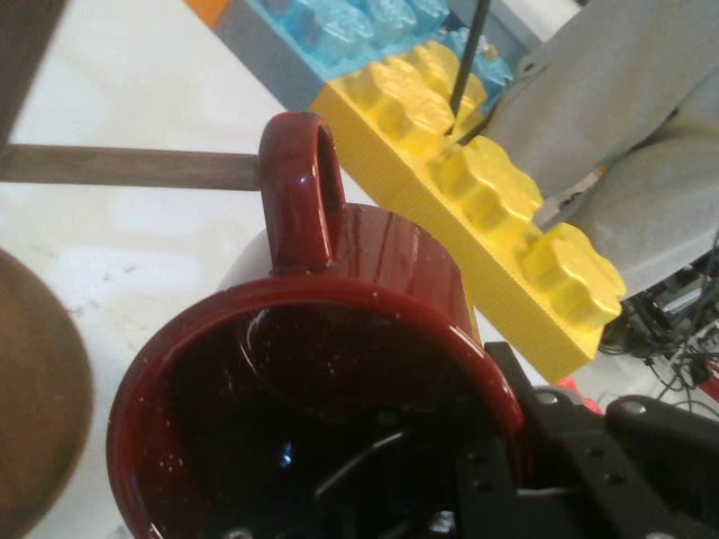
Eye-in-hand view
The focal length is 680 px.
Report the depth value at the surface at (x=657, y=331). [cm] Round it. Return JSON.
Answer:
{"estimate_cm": 176}
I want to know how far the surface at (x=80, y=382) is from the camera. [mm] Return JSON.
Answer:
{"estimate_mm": 278}
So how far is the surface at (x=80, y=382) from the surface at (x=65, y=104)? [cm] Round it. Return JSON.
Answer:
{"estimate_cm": 19}
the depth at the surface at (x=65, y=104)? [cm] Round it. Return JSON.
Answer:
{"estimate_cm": 39}
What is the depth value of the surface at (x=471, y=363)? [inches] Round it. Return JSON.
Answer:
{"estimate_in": 5}
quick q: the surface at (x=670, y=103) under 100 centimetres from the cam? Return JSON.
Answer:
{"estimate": true}
